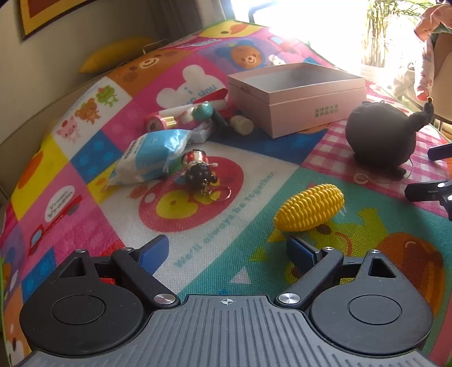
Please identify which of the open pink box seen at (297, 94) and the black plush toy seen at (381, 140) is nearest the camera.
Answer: The black plush toy is closest.
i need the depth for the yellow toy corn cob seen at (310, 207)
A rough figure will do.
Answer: I'd estimate 15 cm.
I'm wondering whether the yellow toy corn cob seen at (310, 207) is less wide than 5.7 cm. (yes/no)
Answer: yes
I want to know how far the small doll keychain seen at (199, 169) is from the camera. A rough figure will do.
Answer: That's 22 cm.
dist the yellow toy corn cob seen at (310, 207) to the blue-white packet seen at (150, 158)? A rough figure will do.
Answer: 20 cm
